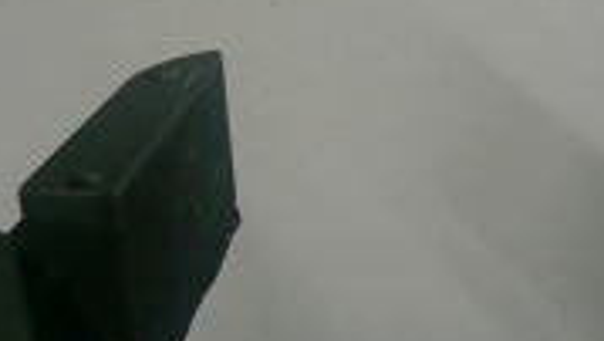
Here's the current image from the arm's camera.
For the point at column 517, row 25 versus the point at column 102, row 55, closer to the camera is the point at column 517, row 25.
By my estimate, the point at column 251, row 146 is 174 millimetres from the camera.
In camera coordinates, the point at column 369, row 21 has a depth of 172 millimetres.
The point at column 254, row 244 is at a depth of 162 millimetres.
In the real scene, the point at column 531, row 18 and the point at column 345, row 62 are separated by 44 millimetres, point to point.
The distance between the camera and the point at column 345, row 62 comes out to 171 millimetres.
